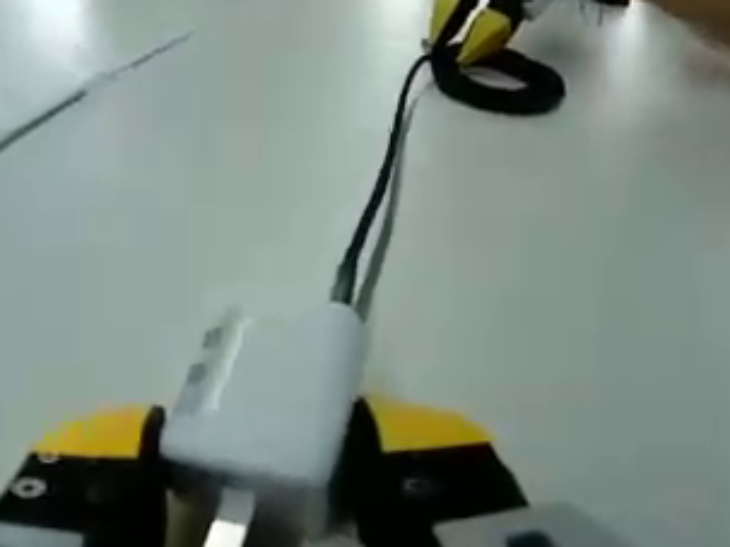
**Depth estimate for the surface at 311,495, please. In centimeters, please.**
8.6

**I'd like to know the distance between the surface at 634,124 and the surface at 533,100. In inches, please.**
3.0

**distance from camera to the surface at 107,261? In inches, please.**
6.7

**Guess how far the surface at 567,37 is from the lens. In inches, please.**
17.1

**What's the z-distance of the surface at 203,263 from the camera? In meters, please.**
0.176

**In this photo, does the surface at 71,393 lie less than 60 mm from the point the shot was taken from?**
Nope

